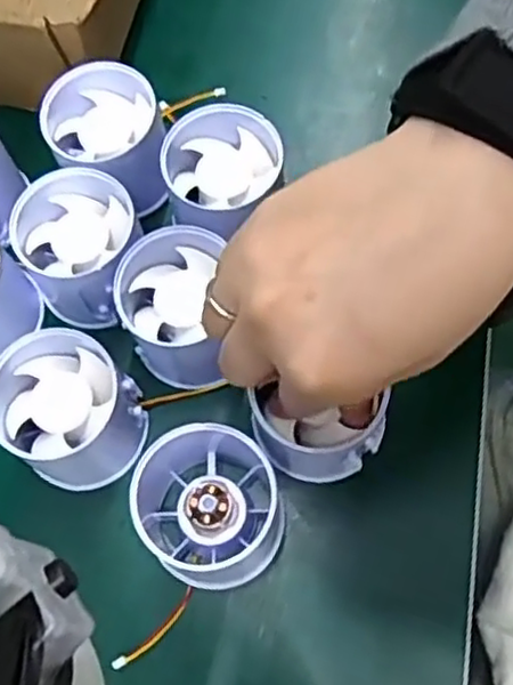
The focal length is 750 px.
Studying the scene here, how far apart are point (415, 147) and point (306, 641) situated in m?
0.194

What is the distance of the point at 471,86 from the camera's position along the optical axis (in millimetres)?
200

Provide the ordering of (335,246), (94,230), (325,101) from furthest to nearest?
(325,101), (94,230), (335,246)

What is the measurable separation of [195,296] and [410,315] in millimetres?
120

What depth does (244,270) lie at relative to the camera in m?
0.223

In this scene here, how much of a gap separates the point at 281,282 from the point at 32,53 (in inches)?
7.92

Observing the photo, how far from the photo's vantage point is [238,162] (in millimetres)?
334

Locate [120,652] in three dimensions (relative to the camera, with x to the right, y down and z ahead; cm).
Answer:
(-5.3, 12.0, 29.4)

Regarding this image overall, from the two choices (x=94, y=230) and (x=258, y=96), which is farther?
(x=258, y=96)

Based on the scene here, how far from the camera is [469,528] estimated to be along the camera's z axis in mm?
313

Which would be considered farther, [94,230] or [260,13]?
[260,13]

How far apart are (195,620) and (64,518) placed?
0.227 ft

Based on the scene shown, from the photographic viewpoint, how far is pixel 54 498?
31.9cm

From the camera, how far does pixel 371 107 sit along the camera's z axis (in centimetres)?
38.3

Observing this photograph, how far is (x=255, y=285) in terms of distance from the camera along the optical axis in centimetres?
21.6

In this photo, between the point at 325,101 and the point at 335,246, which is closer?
the point at 335,246

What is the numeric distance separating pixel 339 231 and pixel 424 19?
9.51 inches

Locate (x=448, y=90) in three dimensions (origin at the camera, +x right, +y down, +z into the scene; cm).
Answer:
(5.1, -6.7, 20.0)

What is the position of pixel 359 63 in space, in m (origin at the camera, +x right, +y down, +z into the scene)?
(0.054, -0.147, 0.396)

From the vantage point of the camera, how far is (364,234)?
0.206m

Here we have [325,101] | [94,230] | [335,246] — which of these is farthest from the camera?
[325,101]

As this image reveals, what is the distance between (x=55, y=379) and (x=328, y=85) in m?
0.211

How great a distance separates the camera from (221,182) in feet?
1.077
